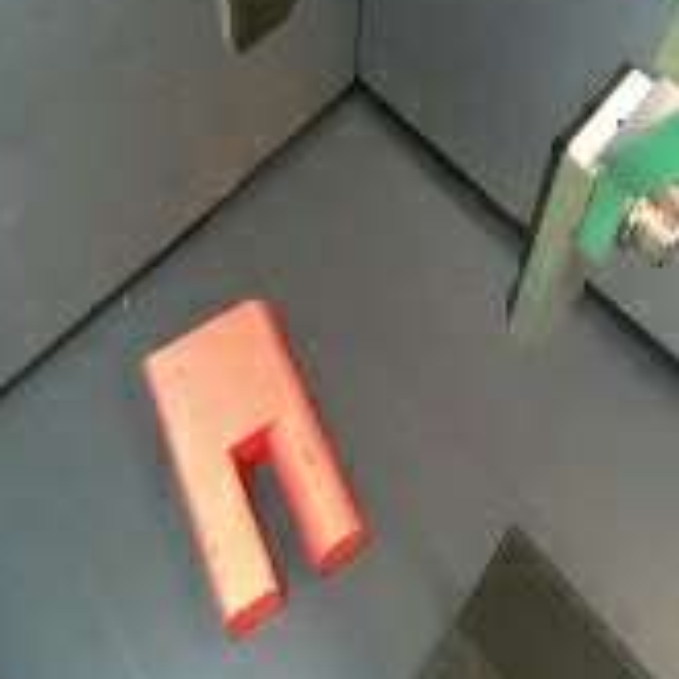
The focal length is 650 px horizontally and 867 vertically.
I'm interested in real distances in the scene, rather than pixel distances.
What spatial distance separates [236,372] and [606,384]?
0.182 meters

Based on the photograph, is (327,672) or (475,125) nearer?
(327,672)

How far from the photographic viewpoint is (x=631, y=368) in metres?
0.324

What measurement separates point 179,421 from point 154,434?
3.1cm

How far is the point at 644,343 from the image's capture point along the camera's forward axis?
0.330m

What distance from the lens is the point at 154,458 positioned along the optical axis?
30.6 centimetres

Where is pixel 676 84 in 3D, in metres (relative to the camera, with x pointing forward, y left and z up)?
(0.104, -0.056, 0.032)

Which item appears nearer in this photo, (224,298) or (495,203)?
(224,298)

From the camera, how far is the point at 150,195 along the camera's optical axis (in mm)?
341

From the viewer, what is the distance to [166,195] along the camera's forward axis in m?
0.345

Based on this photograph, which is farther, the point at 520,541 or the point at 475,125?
the point at 475,125

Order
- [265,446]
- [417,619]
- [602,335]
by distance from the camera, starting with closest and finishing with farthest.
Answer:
1. [417,619]
2. [265,446]
3. [602,335]

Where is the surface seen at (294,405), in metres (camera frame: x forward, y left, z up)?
(0.291, 0.020, -0.022)

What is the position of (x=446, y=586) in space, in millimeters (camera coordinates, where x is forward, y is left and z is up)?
(282, -46, -79)

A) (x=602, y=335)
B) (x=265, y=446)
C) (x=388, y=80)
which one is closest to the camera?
(x=265, y=446)

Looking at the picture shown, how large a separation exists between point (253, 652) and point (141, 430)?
96 mm

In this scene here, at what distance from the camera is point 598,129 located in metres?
0.119

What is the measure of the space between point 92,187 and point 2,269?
52 millimetres

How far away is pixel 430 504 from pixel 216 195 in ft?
0.565

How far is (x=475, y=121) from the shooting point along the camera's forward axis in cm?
36.2

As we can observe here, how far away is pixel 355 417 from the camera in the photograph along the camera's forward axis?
0.314 m

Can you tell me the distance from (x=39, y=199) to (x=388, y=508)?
7.96 inches

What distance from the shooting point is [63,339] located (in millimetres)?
332
